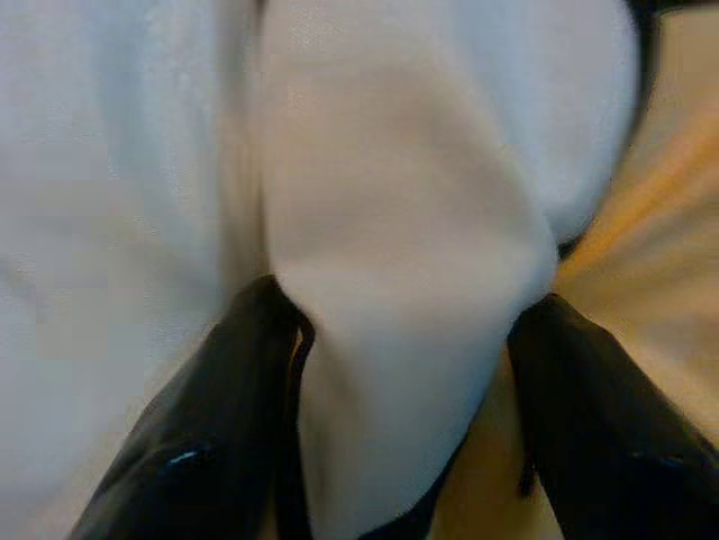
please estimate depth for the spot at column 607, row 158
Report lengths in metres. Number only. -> 0.080
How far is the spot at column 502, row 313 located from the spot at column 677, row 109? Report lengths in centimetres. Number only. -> 5.3
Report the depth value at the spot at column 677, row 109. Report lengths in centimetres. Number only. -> 8.3
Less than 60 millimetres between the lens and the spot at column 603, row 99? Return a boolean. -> false
